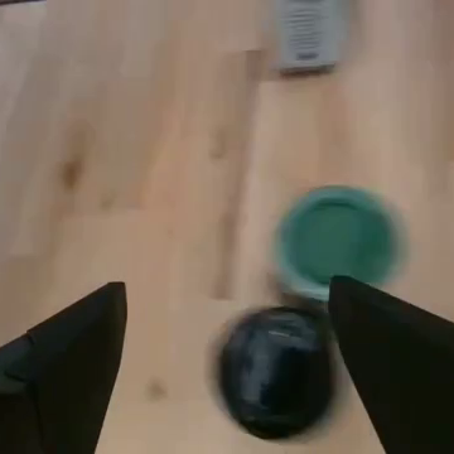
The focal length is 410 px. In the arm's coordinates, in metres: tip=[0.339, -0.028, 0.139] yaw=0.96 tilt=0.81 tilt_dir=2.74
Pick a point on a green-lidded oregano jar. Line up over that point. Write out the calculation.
Green-lidded oregano jar: pixel (339, 240)
Spot straight below the gripper: (243, 330)
Gap right in the image ≈ 0.036 m
Gap up in the image ≈ 0.029 m
Image right, in the arm's axes = (cos(yaw), sin(yaw)) = (cos(0.96), sin(0.96)) = (0.574, 0.819)
Image up, in the arm's axes = (-sin(yaw), cos(yaw)) = (-0.819, 0.574)
Move = gap right × image right + gap up × image up = 0.036 × (0.574, 0.819) + 0.029 × (-0.819, 0.574) = (-0.003, 0.046) m
Goal = tip + move = (0.339, -0.028) + (-0.003, 0.046) = (0.336, 0.018) m
Length of the move = √((-0.003)² + 0.046²) = 0.046 m
Lined up to begin with (within 0.02 m)? 0.046 ≥ 0.02, so no
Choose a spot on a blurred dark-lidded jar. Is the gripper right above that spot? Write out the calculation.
Blurred dark-lidded jar: pixel (276, 370)
Spot straight below the gripper: (243, 330)
Gap right in the image ≈ 0.011 m
Gap up in the image ≈ -0.013 m
Image right, in the arm's axes = (cos(yaw), sin(yaw)) = (cos(0.96), sin(0.96)) = (0.574, 0.819)
Image up, in the arm's axes = (-sin(yaw), cos(yaw)) = (-0.819, 0.574)
Move = gap right × image right + gap up × image up = 0.011 × (0.574, 0.819) + (-0.013) × (-0.819, 0.574) = (0.017, 0.002) m
Goal = tip + move = (0.339, -0.028) + (0.017, 0.002) = (0.356, -0.026) m
Length of the move = √(0.017² + 0.002²) = 0.017 m
Lined up (within 0.02 m)? 0.017 < 0.02, so yes
